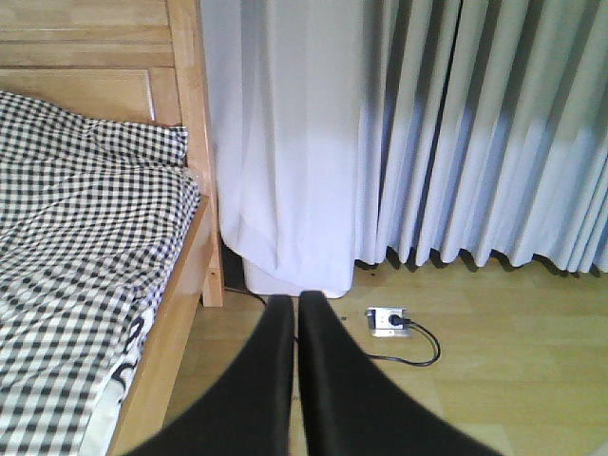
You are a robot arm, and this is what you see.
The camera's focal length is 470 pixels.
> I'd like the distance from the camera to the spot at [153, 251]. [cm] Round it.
Around 87 cm
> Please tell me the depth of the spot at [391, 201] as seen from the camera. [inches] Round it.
Around 60 in
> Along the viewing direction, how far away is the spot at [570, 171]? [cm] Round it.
Around 148 cm
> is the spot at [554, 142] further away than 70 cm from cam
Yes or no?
Yes
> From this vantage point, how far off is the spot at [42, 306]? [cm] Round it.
Around 65 cm
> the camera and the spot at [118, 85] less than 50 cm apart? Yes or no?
No
